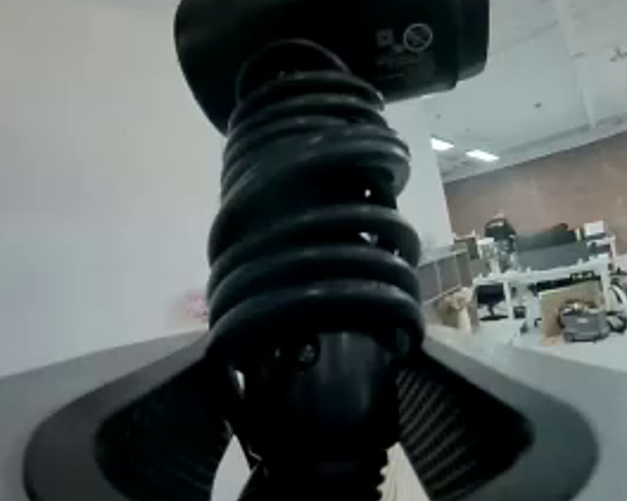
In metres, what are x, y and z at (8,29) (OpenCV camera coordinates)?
(-0.957, -0.609, 0.759)

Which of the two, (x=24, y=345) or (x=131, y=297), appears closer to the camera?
(x=24, y=345)

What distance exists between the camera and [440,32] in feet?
0.360

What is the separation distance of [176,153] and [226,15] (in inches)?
47.24

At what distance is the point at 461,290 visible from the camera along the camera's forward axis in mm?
2383

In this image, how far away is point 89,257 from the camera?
3.174ft

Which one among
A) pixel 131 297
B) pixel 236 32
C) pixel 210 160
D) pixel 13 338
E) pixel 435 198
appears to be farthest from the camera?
pixel 435 198

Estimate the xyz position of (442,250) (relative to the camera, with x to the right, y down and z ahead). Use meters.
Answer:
(0.872, 0.022, 2.379)

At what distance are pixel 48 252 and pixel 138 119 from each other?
0.521m

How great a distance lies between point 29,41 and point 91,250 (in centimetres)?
68.5

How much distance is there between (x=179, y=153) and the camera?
1.199 metres

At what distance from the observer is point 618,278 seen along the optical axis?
405.8 cm

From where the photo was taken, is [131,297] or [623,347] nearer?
[131,297]

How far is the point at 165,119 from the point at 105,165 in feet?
0.919

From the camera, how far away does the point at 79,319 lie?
3.079ft

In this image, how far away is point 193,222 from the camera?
122.4 centimetres

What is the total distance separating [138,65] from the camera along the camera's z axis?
108.7cm

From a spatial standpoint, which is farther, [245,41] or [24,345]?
[24,345]

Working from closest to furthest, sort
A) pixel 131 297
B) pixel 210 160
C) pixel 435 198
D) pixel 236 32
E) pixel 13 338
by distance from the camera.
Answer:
pixel 236 32 → pixel 13 338 → pixel 131 297 → pixel 210 160 → pixel 435 198

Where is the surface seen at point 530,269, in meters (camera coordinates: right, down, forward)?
(2.767, 0.354, 4.277)

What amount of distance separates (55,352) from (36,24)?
995 millimetres

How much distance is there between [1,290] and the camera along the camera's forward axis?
2.597 feet

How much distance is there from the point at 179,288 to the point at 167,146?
49.0cm
